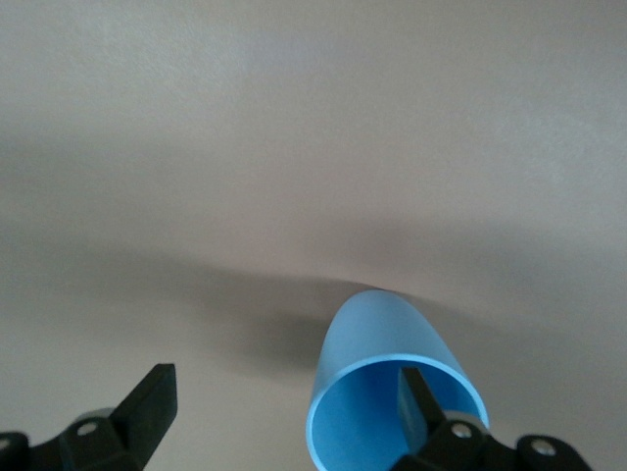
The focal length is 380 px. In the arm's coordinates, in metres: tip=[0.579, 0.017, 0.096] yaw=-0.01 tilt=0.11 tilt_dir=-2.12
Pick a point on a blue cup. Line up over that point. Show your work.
Blue cup: pixel (377, 336)
Going straight down, the gripper lands at: (307, 291)
Offset right in the picture ~ 0.040 m
Offset up in the picture ~ 0.008 m (measured parallel to the ground, though from here the point appears below the landing spot)
Picture right, in the arm's axes = (cos(yaw), sin(yaw)) = (cos(-0.01), sin(-0.01)) = (1.000, -0.010)
Picture up, in the arm's axes = (-sin(yaw), cos(yaw)) = (0.010, 1.000)
Move = offset right * picture right + offset up * picture up = 0.040 * (1.000, -0.010) + 0.008 * (0.010, 1.000) = (0.040, 0.008) m
Goal = tip + move = (0.579, 0.017) + (0.040, 0.008) = (0.619, 0.025) m
Length of the move = sqrt(0.040**2 + 0.008**2) = 0.041 m
Lined up already (within 0.02 m)? 0.041 >= 0.02, so no
